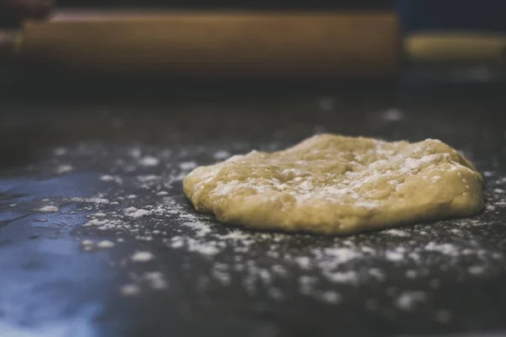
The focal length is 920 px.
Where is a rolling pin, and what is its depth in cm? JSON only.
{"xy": [218, 44], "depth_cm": 66.8}
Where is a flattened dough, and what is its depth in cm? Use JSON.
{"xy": [337, 184], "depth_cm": 39.0}
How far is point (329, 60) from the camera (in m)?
0.674
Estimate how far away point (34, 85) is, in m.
0.706
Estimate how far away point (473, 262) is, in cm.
35.0
